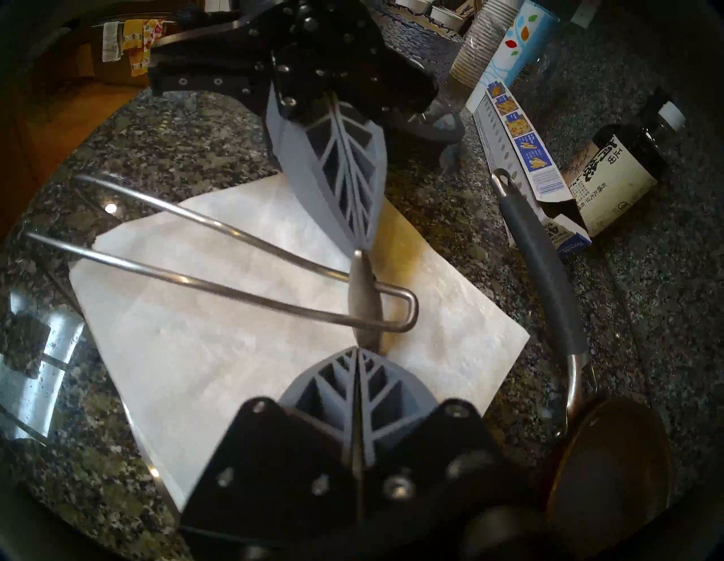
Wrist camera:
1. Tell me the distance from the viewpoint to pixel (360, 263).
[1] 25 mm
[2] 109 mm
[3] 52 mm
[2]
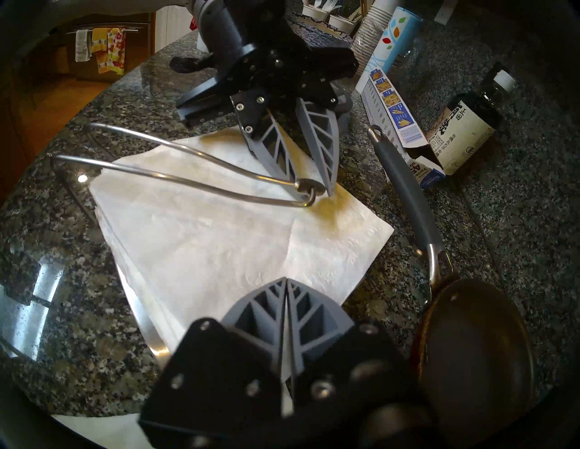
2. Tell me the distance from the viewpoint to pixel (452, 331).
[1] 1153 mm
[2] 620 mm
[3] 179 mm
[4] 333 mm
[3]
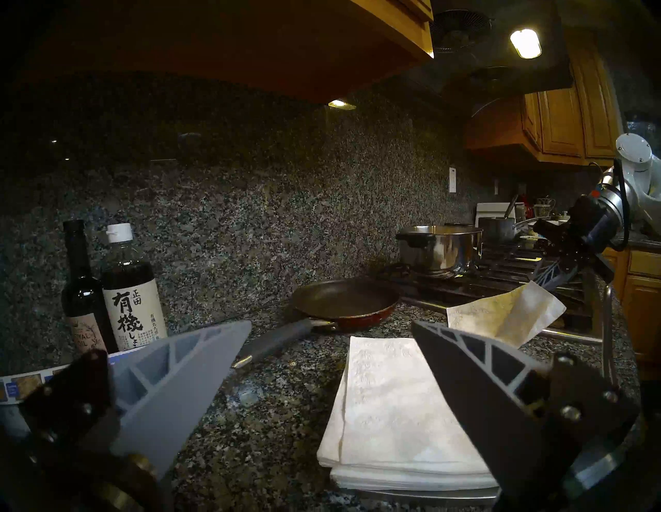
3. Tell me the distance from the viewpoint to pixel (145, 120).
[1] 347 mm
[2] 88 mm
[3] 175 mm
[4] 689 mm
[1]
